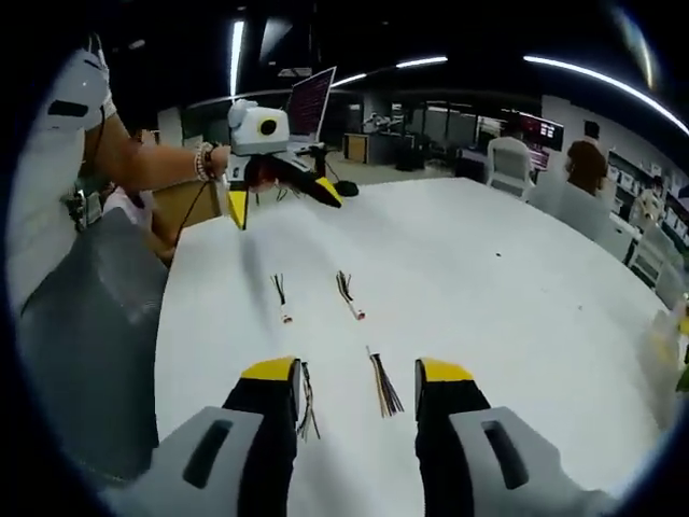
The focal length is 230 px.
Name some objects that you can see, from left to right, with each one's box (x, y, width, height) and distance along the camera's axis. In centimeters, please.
- wire bundle: [271, 274, 22, 49]; 32.3 cm
- laptop: [285, 67, 51, 86]; 59.8 cm
- wire bundle: [297, 362, 24, 80]; 16.5 cm
- wire bundle: [336, 270, 29, 50]; 32.2 cm
- wire bundle: [366, 347, 38, 71]; 17.8 cm
- white chair: [487, 148, 48, 52]; 180.5 cm

